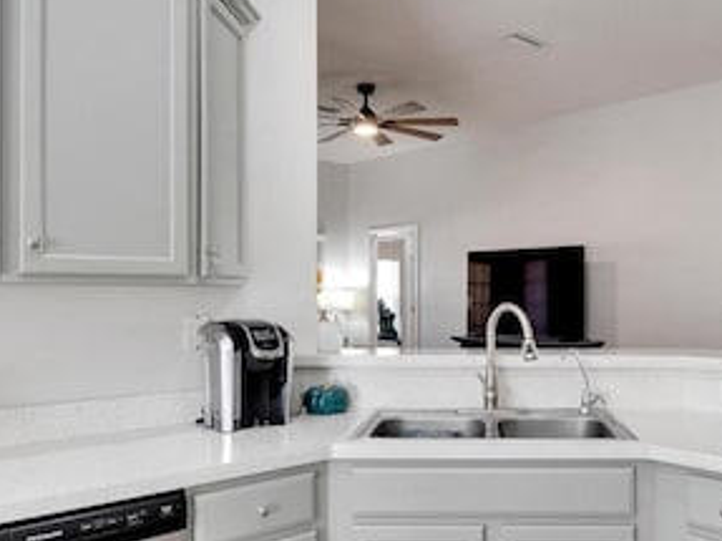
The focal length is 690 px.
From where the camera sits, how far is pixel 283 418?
2.25 meters

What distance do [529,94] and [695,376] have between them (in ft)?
12.0

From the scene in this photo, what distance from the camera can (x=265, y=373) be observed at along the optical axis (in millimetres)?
2224

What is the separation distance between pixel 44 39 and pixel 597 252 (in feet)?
15.6

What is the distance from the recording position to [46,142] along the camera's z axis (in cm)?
190

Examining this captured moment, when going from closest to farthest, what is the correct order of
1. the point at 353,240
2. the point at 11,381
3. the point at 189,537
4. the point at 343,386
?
the point at 189,537 → the point at 11,381 → the point at 343,386 → the point at 353,240

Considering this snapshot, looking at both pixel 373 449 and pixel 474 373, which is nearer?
pixel 373 449

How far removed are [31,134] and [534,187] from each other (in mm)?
5103

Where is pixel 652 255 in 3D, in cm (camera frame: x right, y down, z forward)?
(239, -12, 530)

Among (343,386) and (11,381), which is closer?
(11,381)

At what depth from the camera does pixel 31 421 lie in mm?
2132

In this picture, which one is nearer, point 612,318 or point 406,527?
point 406,527

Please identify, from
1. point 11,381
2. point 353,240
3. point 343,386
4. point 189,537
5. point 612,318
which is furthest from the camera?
point 353,240

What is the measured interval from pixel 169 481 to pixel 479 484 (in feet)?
2.59

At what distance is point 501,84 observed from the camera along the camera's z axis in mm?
5314

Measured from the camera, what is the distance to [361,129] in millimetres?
5140

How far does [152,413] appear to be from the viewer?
2.32m

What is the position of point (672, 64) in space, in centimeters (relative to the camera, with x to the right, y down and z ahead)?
(220, -144, 462)

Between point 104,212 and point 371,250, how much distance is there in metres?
6.29

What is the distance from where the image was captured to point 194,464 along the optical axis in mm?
1776

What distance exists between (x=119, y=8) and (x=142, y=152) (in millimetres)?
374

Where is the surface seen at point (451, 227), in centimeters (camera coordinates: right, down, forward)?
(100, -43, 719)

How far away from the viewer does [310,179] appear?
2.70 meters
